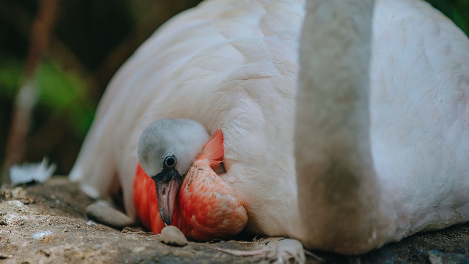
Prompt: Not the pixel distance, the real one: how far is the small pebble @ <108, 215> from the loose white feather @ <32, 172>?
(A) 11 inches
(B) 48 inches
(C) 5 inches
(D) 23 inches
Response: (C) 5 inches

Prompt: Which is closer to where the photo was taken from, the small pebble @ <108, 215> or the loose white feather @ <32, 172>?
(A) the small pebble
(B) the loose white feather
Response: (A) the small pebble

